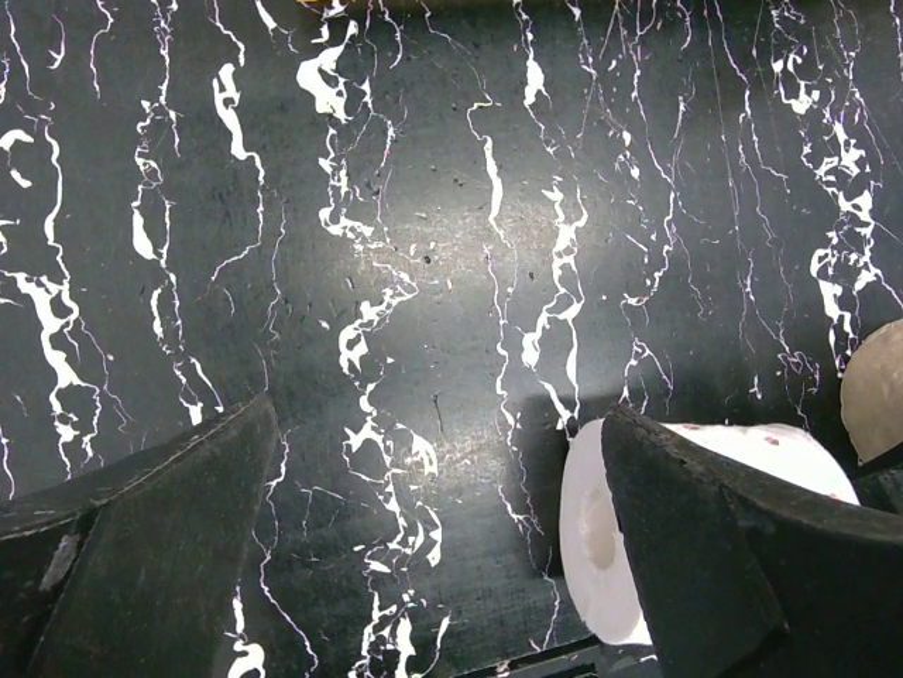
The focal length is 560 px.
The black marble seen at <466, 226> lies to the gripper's right.
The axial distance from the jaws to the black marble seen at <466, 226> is 179 mm.
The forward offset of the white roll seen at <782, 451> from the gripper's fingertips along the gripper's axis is 54 mm.
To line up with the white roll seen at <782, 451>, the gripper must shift right.
